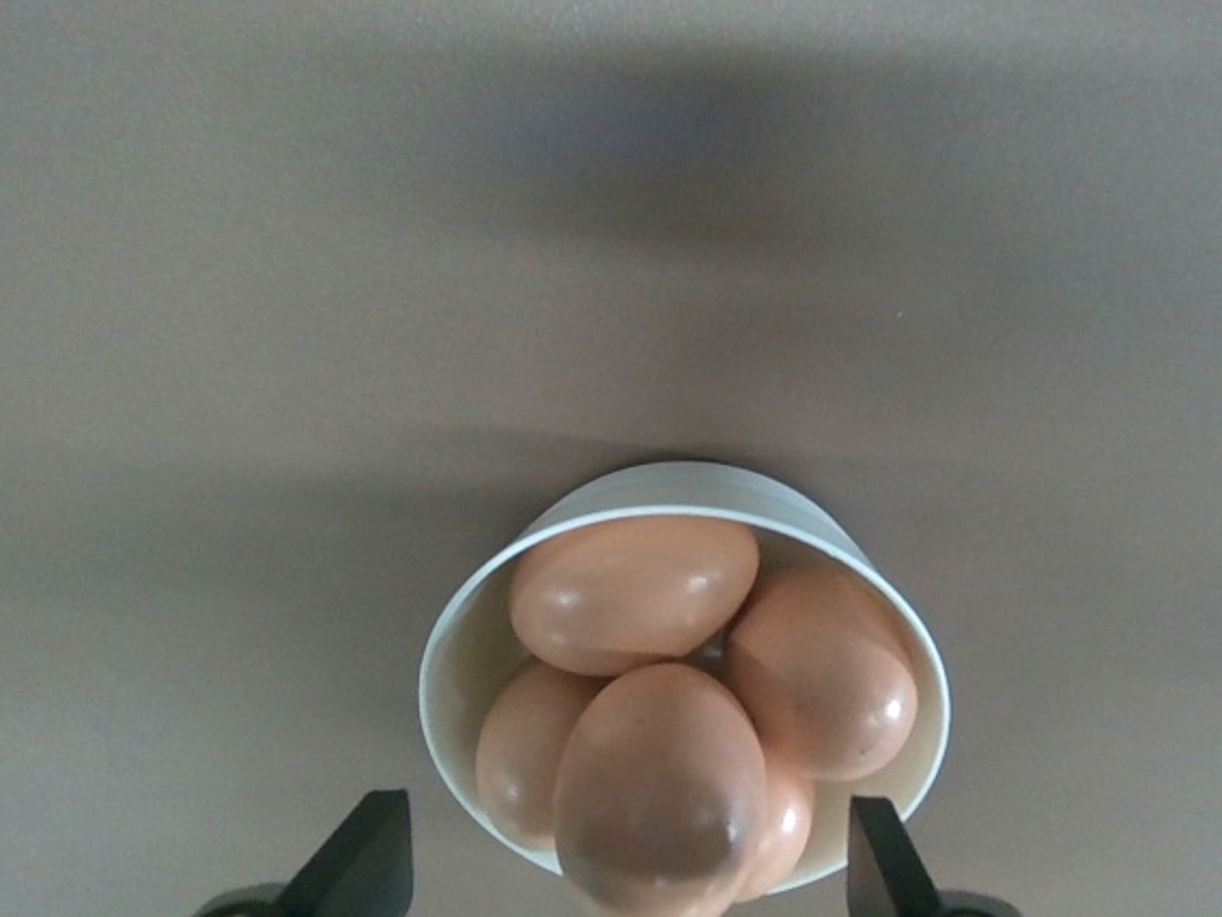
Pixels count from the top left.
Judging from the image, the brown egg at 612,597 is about six centimetres long.
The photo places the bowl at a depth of twenty centimetres.
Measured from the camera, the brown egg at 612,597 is eighteen centimetres away.
